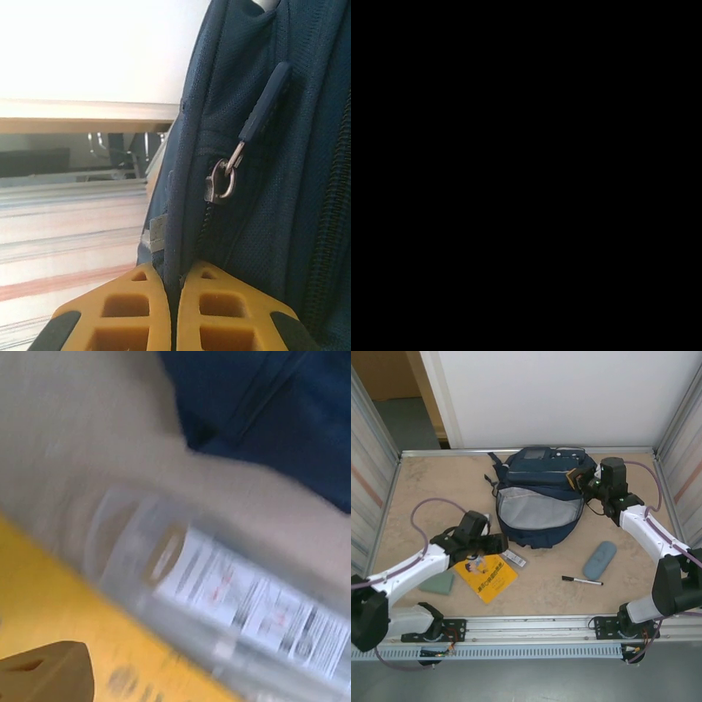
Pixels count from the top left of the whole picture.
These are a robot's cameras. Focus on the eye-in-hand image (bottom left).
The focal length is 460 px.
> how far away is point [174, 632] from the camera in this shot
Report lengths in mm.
173 mm.
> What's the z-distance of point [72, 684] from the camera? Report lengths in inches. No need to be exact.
4 in.
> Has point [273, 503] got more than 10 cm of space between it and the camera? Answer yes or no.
Yes.
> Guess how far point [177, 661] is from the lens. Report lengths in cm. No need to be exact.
16 cm.
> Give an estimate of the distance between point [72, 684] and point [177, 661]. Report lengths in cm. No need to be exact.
8 cm.
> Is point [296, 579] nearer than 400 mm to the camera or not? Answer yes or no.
Yes.
